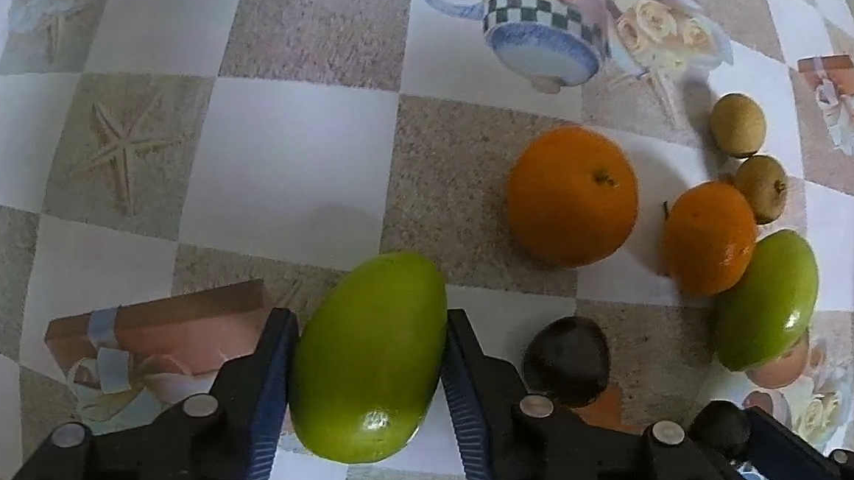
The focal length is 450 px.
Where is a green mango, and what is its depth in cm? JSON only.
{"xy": [364, 375], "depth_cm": 9.6}
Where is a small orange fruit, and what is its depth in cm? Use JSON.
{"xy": [707, 246], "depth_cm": 11.0}
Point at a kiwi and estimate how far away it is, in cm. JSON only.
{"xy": [736, 119], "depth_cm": 12.7}
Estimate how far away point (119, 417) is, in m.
0.131
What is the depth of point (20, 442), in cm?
12.8
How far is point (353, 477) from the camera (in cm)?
12.6
